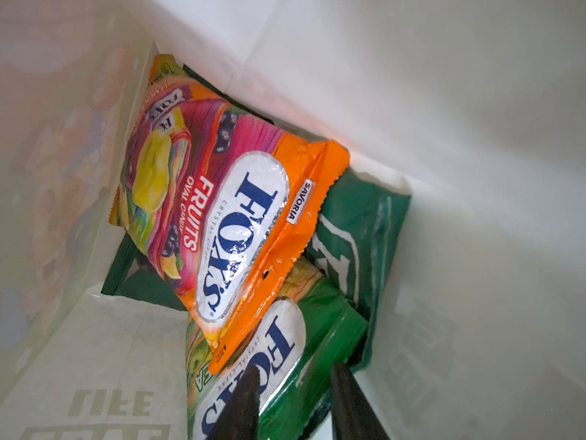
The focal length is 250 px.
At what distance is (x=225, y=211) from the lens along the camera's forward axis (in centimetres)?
12.4

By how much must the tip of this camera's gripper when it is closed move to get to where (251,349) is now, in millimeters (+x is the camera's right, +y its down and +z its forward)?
(-23, 5, 28)

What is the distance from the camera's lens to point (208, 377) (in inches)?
5.38

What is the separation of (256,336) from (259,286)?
0.02 m

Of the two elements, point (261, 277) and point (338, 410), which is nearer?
point (338, 410)

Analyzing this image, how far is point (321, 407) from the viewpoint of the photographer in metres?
0.09

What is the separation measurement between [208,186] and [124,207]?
0.08 metres

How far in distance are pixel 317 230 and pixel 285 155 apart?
0.124 feet

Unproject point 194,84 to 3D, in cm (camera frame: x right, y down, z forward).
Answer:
(-5.8, -7.3, 14.9)

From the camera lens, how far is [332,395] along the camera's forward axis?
0.259ft

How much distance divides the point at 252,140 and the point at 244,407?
99 mm

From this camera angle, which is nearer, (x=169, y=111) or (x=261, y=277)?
(x=261, y=277)

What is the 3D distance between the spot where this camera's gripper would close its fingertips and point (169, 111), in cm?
14.4

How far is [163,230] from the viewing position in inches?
5.75

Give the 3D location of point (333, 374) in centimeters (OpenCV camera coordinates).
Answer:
(1.4, 5.1, 8.4)

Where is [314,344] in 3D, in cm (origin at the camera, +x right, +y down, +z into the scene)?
(0.9, 4.8, 10.0)

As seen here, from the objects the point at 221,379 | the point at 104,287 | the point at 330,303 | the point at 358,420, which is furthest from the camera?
the point at 104,287

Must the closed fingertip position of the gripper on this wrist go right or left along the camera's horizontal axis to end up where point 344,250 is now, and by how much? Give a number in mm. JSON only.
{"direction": "right", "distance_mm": 22}

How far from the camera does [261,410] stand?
102 mm

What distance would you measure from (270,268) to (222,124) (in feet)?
0.23

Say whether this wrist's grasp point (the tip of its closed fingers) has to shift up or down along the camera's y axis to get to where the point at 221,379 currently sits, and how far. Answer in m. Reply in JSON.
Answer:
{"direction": "down", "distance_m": 0.024}

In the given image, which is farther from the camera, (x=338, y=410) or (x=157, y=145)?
(x=157, y=145)

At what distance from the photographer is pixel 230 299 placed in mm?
124

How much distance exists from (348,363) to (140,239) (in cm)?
14.2

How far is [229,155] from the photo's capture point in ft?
0.41

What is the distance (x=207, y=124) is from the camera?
0.13 metres

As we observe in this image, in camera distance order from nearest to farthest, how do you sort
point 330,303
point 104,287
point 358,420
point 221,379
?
point 358,420, point 330,303, point 221,379, point 104,287
